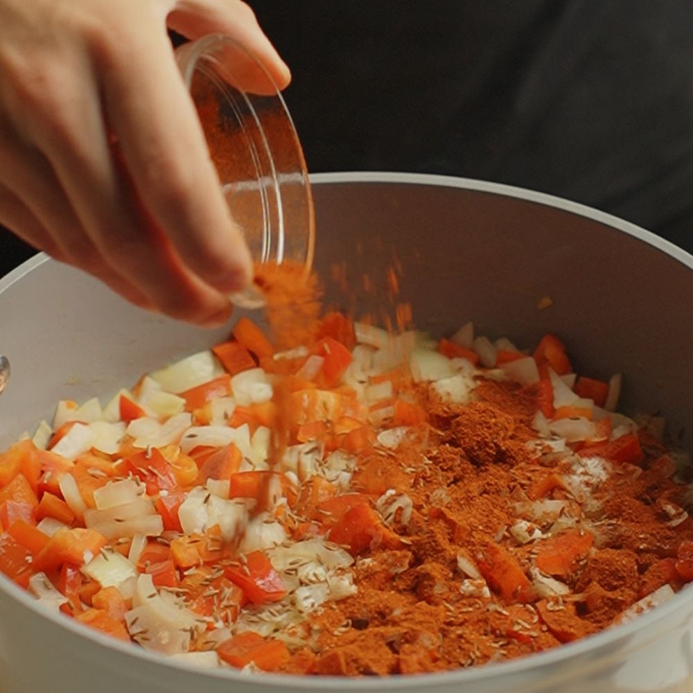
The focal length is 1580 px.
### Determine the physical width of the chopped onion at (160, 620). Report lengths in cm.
1.5 cm.

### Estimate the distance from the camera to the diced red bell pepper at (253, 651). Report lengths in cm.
42.4 cm.

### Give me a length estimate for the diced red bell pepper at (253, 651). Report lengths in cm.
2.0 cm.

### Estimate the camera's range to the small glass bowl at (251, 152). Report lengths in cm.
44.1 cm.

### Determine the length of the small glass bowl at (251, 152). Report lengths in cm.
7.1 cm.

